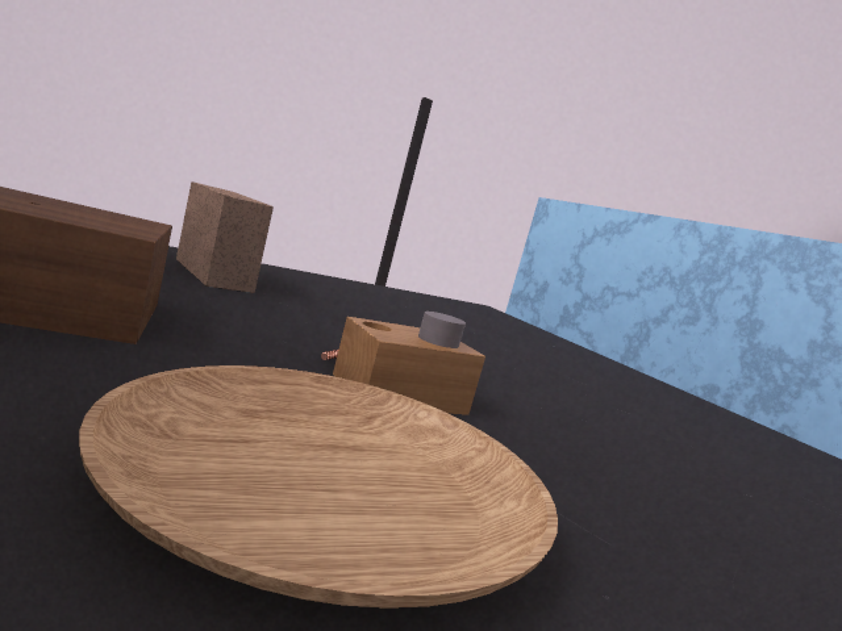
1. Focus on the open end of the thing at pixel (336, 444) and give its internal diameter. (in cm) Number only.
17.9
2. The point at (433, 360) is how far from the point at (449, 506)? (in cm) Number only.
13.4
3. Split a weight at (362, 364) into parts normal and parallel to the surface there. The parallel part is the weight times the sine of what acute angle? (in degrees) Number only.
90
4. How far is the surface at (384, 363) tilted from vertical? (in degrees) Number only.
0
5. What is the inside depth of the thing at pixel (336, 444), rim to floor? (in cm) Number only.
1.6
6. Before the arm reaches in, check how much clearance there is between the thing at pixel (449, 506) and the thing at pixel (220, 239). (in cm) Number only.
30.0
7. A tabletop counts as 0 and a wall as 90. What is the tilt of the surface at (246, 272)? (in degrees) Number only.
90
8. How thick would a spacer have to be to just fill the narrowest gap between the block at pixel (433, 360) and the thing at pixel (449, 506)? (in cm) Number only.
2.1
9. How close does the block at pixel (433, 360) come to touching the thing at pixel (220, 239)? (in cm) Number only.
24.1
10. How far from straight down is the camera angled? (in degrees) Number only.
81
